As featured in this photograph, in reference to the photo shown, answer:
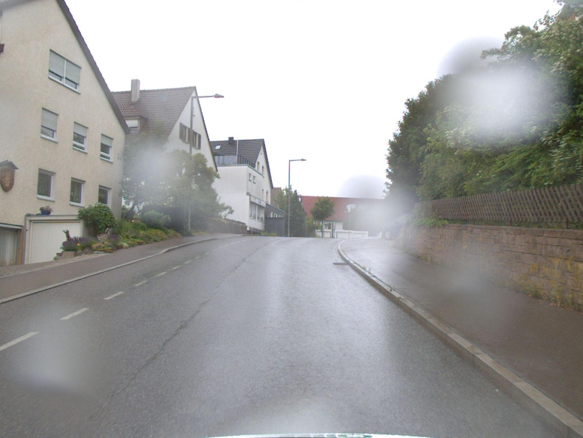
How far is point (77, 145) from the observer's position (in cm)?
2913

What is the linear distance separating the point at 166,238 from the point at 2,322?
2081 cm

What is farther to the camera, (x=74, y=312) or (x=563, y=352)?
(x=74, y=312)

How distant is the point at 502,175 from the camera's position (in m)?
15.1

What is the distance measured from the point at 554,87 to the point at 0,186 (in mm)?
21172

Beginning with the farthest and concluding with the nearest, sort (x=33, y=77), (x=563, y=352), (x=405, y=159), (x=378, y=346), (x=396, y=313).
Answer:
(x=405, y=159)
(x=33, y=77)
(x=396, y=313)
(x=378, y=346)
(x=563, y=352)

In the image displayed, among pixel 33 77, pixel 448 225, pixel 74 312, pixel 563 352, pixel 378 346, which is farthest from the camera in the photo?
pixel 33 77

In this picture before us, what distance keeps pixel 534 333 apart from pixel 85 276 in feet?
33.3

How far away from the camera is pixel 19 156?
25.0 metres

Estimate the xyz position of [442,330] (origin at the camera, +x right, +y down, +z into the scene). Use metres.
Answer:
(2.02, 1.42, 7.87)

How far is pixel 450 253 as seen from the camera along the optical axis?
16.4 m

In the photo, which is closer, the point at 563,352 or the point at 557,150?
the point at 563,352

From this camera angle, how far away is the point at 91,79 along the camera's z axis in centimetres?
3022

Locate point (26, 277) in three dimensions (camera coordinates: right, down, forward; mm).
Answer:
(-5987, 1250, 13348)

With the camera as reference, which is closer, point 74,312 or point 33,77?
point 74,312

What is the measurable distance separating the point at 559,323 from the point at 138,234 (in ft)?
66.3

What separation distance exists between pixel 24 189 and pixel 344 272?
15.8 m

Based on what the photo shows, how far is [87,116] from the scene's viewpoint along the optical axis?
97.9 feet

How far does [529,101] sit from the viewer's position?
12737mm

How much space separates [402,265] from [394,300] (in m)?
6.75

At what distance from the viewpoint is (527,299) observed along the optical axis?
1022 cm

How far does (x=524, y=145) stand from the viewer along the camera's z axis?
44.7 feet

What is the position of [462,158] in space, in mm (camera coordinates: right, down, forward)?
(5312, -1773, 18247)
